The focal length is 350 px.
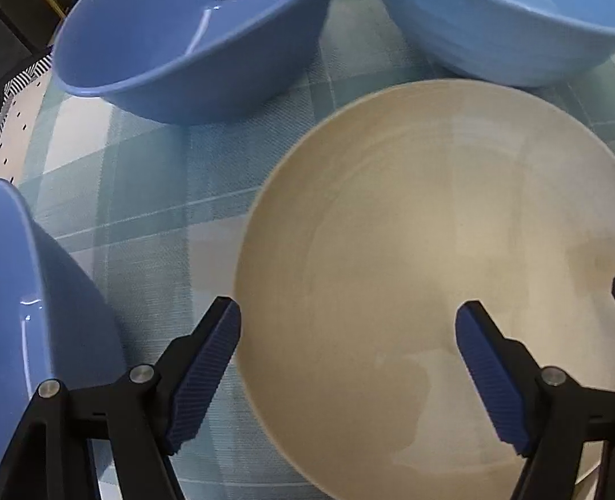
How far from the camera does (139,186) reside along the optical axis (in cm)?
22.2

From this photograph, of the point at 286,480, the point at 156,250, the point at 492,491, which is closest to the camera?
the point at 492,491

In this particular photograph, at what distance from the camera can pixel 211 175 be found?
211 millimetres

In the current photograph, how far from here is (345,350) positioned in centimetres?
16.7

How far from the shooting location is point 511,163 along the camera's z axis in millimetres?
164

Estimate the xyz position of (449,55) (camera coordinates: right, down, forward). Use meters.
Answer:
(0.074, -0.102, 0.154)

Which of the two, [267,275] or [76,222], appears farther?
[76,222]

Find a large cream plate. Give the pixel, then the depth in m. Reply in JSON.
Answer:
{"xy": [447, 287], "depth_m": 0.165}

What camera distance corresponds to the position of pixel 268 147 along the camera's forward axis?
0.680 ft

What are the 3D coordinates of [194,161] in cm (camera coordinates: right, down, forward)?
(-7.6, -5.6, 21.7)

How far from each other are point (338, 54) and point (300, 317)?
17.8 centimetres

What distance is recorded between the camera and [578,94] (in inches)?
6.73

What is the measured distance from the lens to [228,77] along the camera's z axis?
137 millimetres

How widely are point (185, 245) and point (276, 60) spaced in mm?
117

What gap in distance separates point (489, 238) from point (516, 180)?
3.7cm

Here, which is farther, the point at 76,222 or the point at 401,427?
the point at 76,222

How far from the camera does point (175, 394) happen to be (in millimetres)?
75

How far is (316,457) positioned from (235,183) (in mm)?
156
